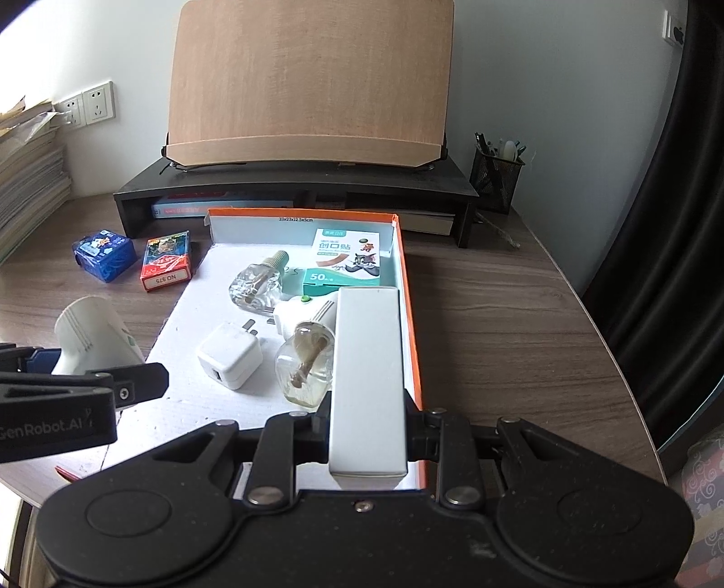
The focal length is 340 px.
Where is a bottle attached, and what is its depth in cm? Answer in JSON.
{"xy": [307, 357], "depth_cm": 22.9}
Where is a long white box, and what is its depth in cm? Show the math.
Pixel: (368, 380)
Endpoints: (332, 384), (403, 384)
Span in pixels = 403 - 332 = 71 px
Real span: about 2.2 cm
Distance = focal length * real span / span in pixels = 340 * 2.2 / 71 = 10.5 cm
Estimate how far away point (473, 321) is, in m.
0.326
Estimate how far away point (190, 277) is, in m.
0.339
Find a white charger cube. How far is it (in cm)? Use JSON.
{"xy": [230, 357], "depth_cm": 23.4}
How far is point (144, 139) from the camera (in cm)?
48.4
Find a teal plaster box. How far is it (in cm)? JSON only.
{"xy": [345, 264], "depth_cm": 31.8}
